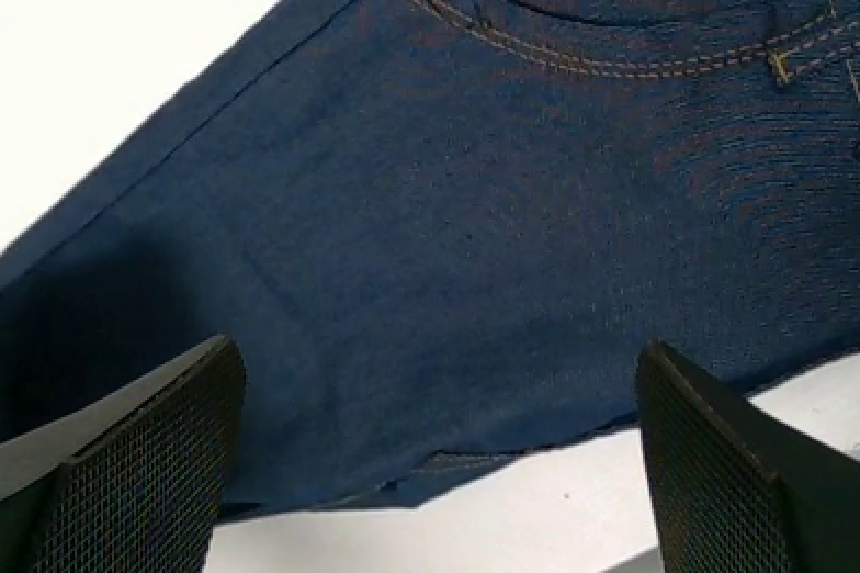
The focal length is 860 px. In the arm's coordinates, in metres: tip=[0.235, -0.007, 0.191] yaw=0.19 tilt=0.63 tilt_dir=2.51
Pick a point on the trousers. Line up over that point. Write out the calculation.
Trousers: pixel (604, 154)
Where the gripper would land: (667, 122)
Gap right in the picture ≈ -0.021 m
Gap up in the picture ≈ -0.015 m
Picture right, in the arm's axes = (cos(yaw), sin(yaw)) = (cos(0.19), sin(0.19)) = (0.982, 0.189)
Picture up, in the arm's axes = (-sin(yaw), cos(yaw)) = (-0.189, 0.982)
Move = gap right * picture right + gap up * picture up = -0.021 * (0.982, 0.189) + (-0.015) * (-0.189, 0.982) = (-0.018, -0.019) m
Goal = tip + move = (0.235, -0.007) + (-0.018, -0.019) = (0.217, -0.026) m
Length of the move = sqrt((-0.018)^2 + (-0.019)^2) = 0.026 m
Lined up to begin with (within 0.02 m)? 0.026 >= 0.02, so no
